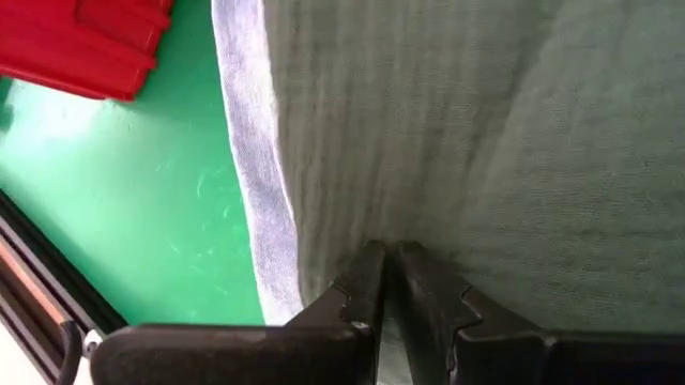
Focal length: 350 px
the spot at [52, 156] camera range = 31.0 cm.
measured depth of the spot at [467, 357] = 5.2 cm.
the spot at [46, 241] depth from viewpoint = 30.7 cm.
d_depth(the spot at [82, 289], the spot at [217, 219]) = 3.8 cm.
measured depth of the spot at [151, 152] = 26.6 cm.
the spot at [242, 330] z distance from camera = 3.5 cm.
